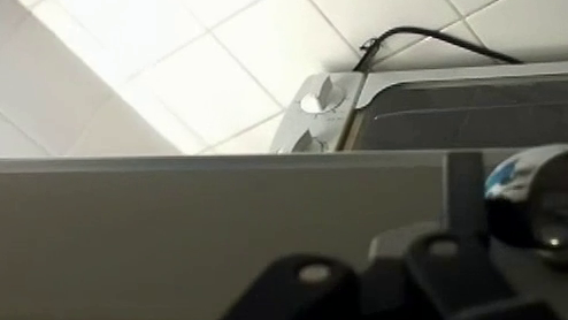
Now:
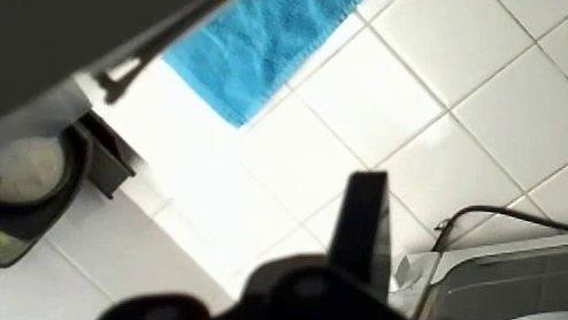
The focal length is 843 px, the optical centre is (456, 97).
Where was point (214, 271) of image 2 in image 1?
[104, 72]
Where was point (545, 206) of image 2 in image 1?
[482, 33]
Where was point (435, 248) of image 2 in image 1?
[358, 67]
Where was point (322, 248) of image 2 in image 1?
[231, 56]
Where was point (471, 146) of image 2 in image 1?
out of view
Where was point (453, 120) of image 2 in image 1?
out of view
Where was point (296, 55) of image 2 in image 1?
out of view
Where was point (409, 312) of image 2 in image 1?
[333, 137]
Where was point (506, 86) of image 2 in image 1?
out of view
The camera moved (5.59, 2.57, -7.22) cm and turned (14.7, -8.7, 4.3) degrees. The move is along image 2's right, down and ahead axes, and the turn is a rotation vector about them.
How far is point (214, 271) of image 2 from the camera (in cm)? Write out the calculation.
Same point in image 1: (104, 72)
Lens distortion: small
Corrected for the turn = (104, 72) rotated by (-14.7, 8.7, -4.3) degrees = (246, 309)
Disparity in y = 309 - 271 = 38 px
Pixels from centre = 309 - 97 = 212 px
Depth = (focal length × move down - pixels from centre × move ahead) / disparity = (843 × 2.57 - 212 × (-7.22)) / 38 = (2166.51 - (-1530.64)) / 38 = 3697.15 / 38 = 97.3 cm
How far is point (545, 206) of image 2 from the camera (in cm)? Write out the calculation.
Same point in image 1: (482, 33)
Lens distortion: small
Corrected for the turn = (482, 33) rotated by (-14.7, 8.7, -4.3) degrees = (617, 245)
Disparity in x = 617 - 545 = 72 px
Pixels from centre = 617 - 456 = 161 px
Depth = (focal length × move right - pixels from centre × move ahead) / disparity = (843 × 5.59 - 161 × (-7.22)) / 72 = (4712.37 - (-1162.42)) / 72 = 5874.79 / 72 = 81.6 cm
